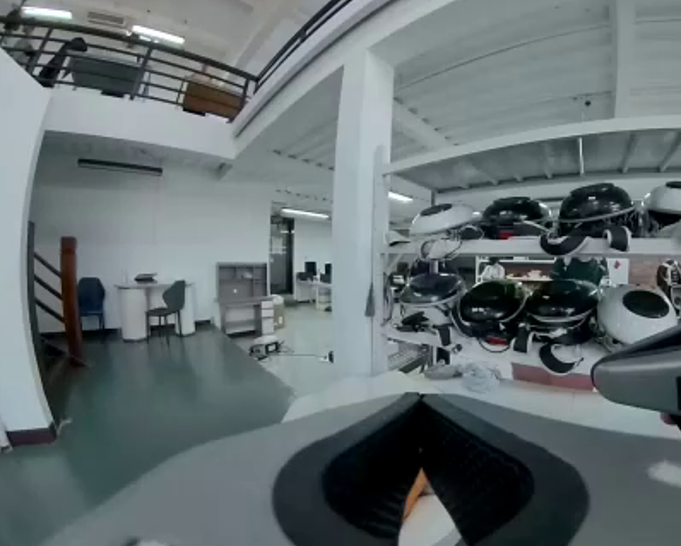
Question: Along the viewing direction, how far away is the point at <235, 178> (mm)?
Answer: From the lens, the point at <235, 178> is about 4265mm away.

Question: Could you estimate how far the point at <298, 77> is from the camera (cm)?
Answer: Relative to the camera, the point at <298, 77> sits at a depth of 187.7cm.

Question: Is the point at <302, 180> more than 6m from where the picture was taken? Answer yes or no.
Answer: No

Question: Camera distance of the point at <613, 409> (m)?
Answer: The distance from the camera to the point at <613, 409> is 0.708m.

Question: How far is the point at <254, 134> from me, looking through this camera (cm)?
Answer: The range from the camera to the point at <254, 134> is 259.6cm.

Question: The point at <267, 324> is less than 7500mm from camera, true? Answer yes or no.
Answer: Yes

